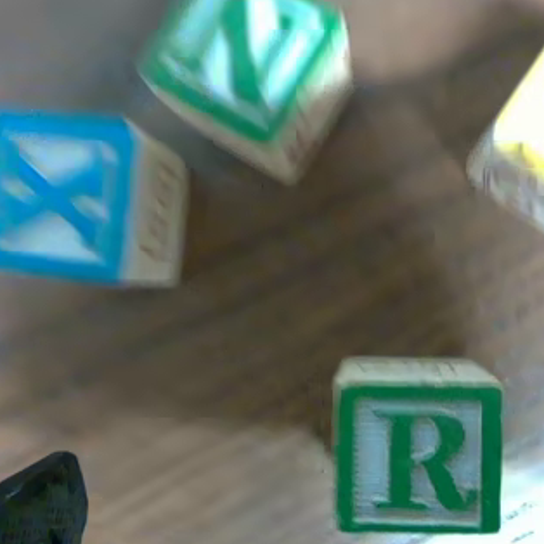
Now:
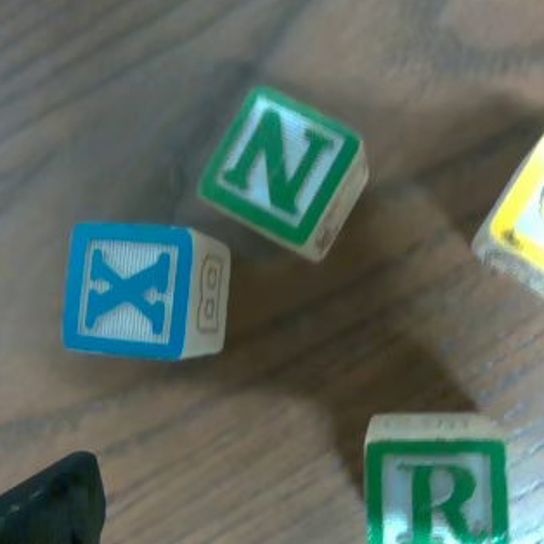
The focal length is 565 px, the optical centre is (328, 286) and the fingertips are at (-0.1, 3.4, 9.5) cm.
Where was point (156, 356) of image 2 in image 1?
[91, 277]
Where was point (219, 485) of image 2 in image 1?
[168, 434]
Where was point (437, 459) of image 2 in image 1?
[420, 409]
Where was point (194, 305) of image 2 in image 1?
[137, 219]
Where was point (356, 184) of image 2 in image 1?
[336, 83]
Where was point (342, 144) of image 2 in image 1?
[319, 20]
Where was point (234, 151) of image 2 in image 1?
[187, 24]
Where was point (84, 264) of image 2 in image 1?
out of view
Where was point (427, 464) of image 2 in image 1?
[408, 413]
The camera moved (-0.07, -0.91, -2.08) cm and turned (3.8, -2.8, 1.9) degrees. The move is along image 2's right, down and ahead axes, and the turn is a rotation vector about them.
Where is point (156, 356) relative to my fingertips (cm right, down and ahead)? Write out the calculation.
In image 1: (91, 277)
Lens distortion: small
Without the rotation = (91, 277) rotated by (-3.8, 2.8, -1.9) degrees = (123, 322)
Parallax in y = 322 - 356 = -34 px
Pixels from centre = 322 - 286 = 36 px
Depth = (focal length * move down - pixels from centre * move ahead) / parallax = (565 * (-0.91) - 36 * (-2.08)) / (-34) = (-514.15 - (-74.88)) / (-34) = -439.27 / (-34) = 12.9 cm
Right of the camera = (x - centre x) * depth / focal length = (156 - 328) * 12.9 / 565 = -3.9 cm
Down from the camera = (y - centre y) * depth / focal length = (356 - 286) * 12.9 / 565 = 1.6 cm
From the fingertips = (right, down, depth) - fingertips = (-3.9, 1.6, 12.9) - (-0.1, 3.4, 9.5) = (-3.8, -1.8, 3.4) cm
If I closed now, would that point be between the fingertips? no
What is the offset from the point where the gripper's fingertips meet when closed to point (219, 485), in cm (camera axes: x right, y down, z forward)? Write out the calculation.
In image 1: (168, 434)
Lens distortion: small
Without the rotation = (168, 434) rotated by (-3.8, 2.8, -1.9) degrees = (200, 478)
Parallax in x = 200 - 219 = -19 px
Pixels from centre = 200 - 328 = -128 px
Depth = (focal length * move right - pixels from centre * move ahead) / parallax = (565 * (-0.07) - (-128) * (-2.08)) / (-19) = (-39.55 - 266.24) / (-19) = -305.79 / (-19) = 16.1 cm
Right of the camera = (x - centre x) * depth / focal length = (219 - 328) * 16.1 / 565 = -3.1 cm
Down from the camera = (y - centre y) * depth / focal length = (485 - 286) * 16.1 / 565 = 5.7 cm
From the fingertips = (right, down, depth) - fingertips = (-3.1, 5.7, 16.1) - (-0.1, 3.4, 9.5) = (-3.0, 2.3, 6.6) cm
If I closed now, would that point be between the fingertips? no
